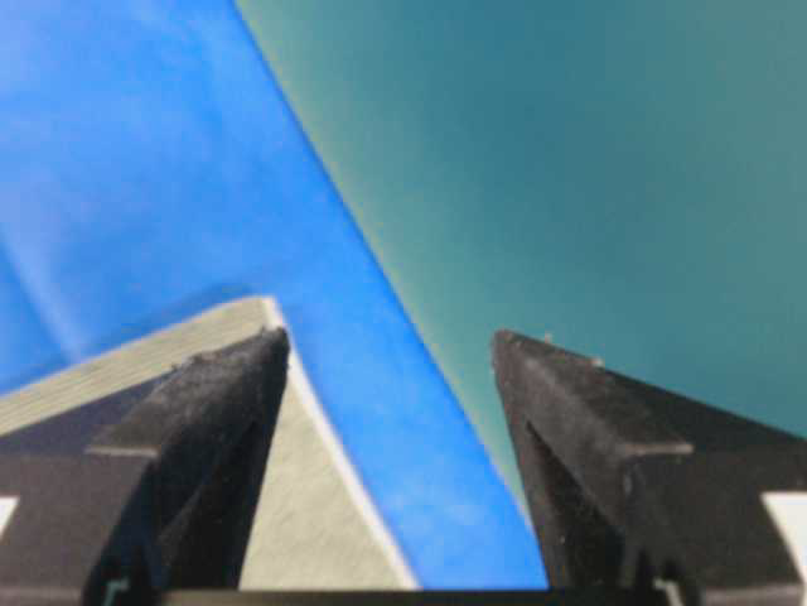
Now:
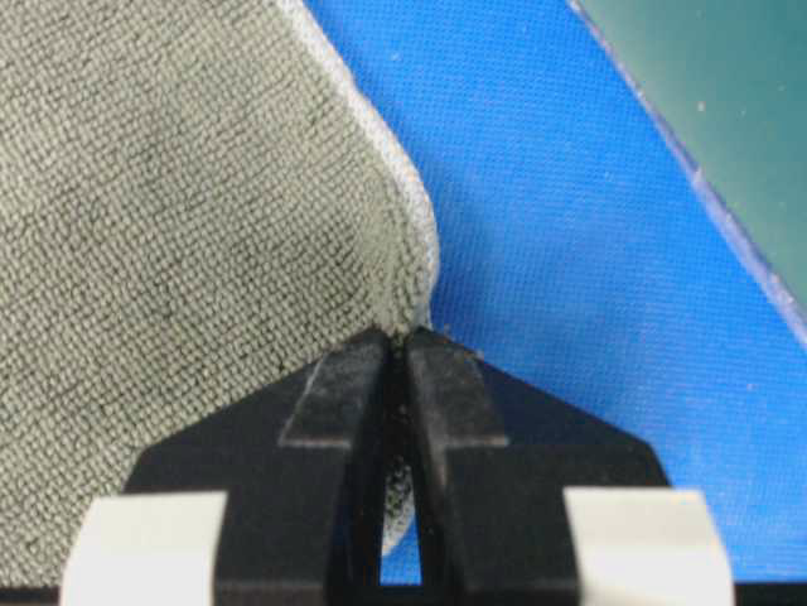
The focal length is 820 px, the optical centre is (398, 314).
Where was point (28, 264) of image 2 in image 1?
out of view
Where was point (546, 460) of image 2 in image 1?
on the gripper
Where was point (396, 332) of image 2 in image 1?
moved
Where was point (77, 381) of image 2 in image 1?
out of view
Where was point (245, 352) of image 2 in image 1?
out of view
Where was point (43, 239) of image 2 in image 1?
out of view
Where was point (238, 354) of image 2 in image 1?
out of view
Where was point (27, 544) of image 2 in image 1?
out of view
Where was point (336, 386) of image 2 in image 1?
on the gripper
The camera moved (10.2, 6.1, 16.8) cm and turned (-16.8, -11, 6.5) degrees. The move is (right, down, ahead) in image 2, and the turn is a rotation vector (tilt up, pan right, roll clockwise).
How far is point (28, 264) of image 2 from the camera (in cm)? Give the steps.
Match in image 1: out of view, so can't triangulate
Depth: about 15.8 cm
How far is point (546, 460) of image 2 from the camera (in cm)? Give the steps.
Match in image 1: it moves with the camera, so can't triangulate
Depth: about 8.4 cm
